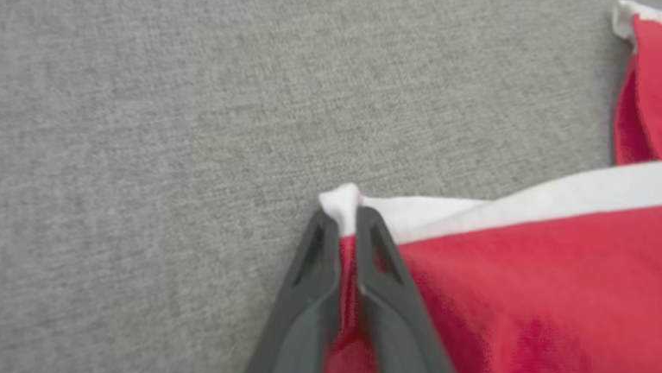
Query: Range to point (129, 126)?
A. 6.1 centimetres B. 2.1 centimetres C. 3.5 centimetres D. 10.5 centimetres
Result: D
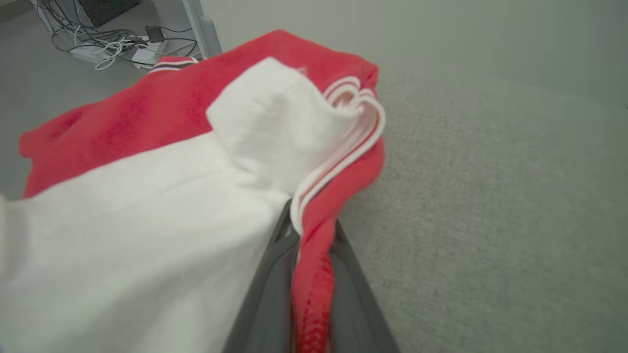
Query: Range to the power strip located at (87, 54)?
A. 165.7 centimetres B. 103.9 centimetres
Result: B
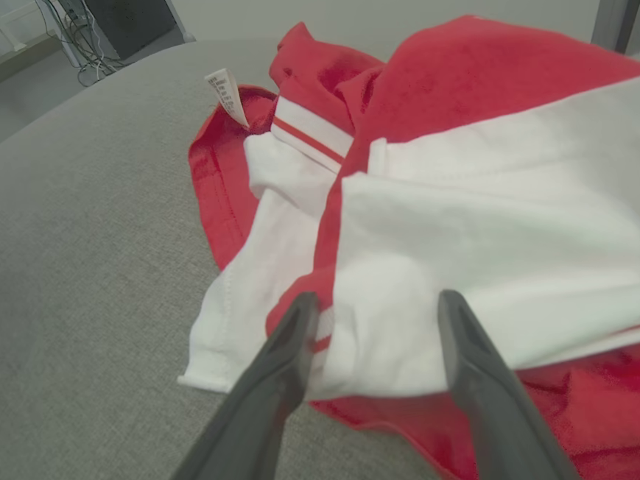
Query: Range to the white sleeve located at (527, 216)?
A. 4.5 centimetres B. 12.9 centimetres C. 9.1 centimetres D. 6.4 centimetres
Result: C
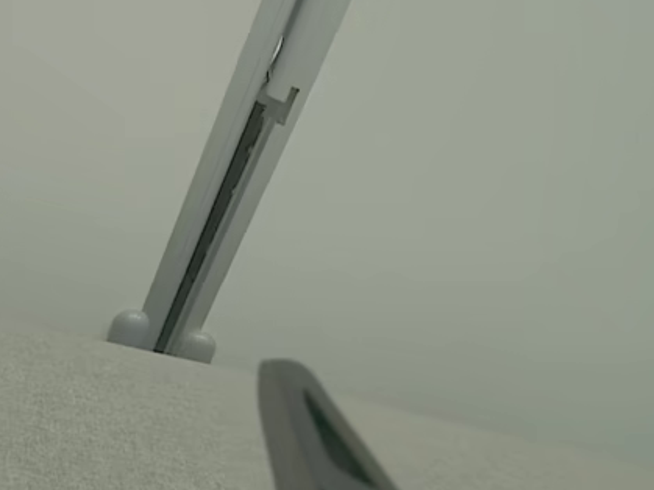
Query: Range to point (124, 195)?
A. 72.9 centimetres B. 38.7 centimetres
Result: A
